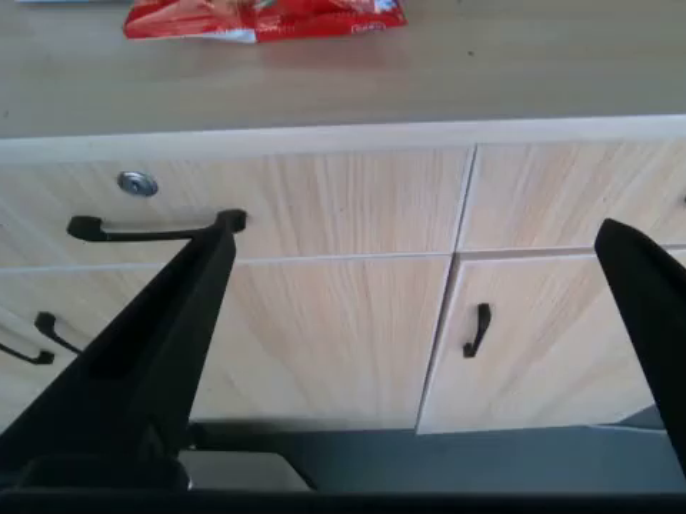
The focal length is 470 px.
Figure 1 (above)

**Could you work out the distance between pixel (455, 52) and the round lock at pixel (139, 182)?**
approx. 8.6 in

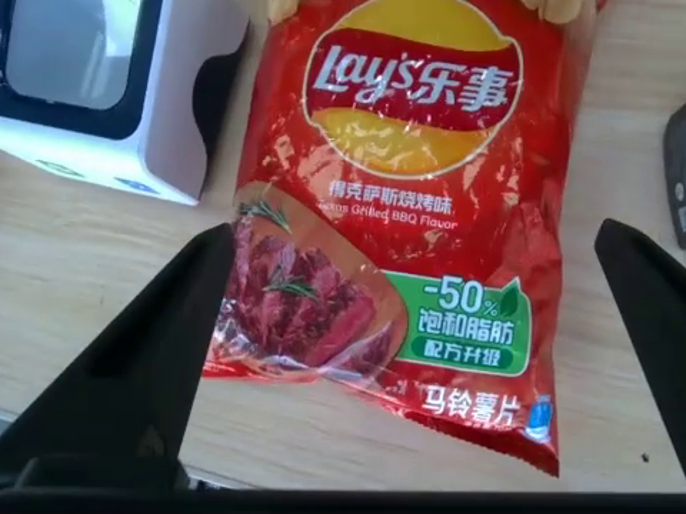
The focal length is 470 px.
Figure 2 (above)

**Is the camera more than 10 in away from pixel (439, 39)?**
no

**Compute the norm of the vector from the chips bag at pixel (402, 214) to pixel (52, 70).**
approx. 6.8 in

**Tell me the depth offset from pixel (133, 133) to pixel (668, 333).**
approx. -4.8 in

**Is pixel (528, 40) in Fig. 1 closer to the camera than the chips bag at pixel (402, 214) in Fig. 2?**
no

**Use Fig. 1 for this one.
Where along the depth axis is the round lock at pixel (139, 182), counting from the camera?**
approx. 12.2 in

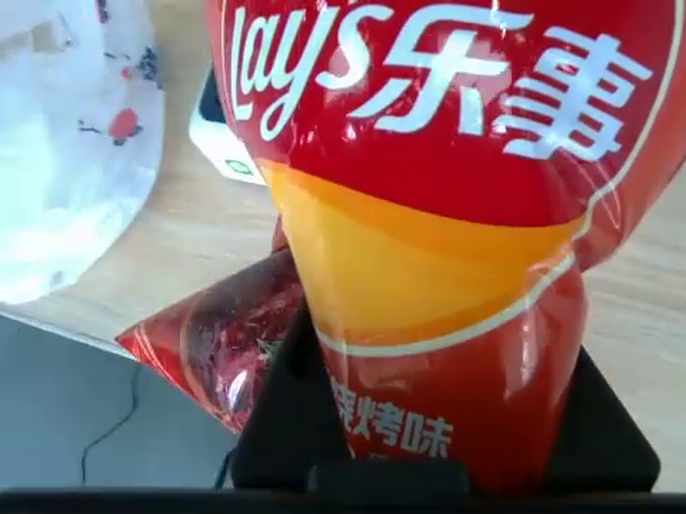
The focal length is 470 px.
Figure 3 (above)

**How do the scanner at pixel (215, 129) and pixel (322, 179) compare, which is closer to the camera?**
pixel (322, 179)

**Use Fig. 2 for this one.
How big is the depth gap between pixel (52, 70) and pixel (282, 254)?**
approx. 1.3 in

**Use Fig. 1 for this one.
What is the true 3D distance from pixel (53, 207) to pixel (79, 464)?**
approx. 12.7 in

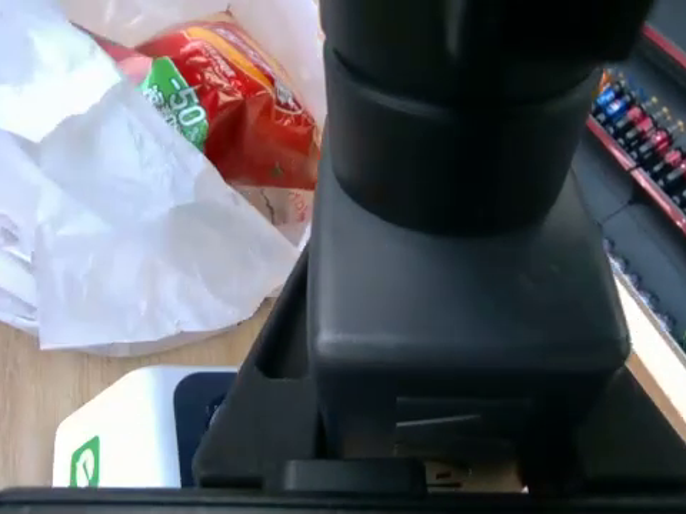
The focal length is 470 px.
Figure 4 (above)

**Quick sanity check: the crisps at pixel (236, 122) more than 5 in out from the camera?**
yes

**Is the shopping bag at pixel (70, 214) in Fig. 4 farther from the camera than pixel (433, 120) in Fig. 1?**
no

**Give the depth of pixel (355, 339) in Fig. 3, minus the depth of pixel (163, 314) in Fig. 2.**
-1.0 in

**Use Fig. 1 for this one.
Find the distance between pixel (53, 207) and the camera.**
approx. 13.2 in

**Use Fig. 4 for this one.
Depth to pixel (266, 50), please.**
approx. 13.5 in

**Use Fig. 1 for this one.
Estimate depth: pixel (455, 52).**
approx. 11.4 in

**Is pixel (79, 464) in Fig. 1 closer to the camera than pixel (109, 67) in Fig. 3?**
yes

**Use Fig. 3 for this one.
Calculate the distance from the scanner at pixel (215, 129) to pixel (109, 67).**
approx. 3.0 in

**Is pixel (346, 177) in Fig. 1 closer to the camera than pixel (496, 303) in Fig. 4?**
no

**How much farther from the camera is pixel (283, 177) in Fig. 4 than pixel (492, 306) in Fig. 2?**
4.8 in

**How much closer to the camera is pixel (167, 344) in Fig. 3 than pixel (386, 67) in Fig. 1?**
6.4 in

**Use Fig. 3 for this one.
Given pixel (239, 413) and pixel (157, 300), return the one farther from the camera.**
pixel (157, 300)

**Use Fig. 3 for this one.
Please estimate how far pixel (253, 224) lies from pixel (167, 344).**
approx. 8.1 in

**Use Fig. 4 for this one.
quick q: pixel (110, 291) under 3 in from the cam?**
no

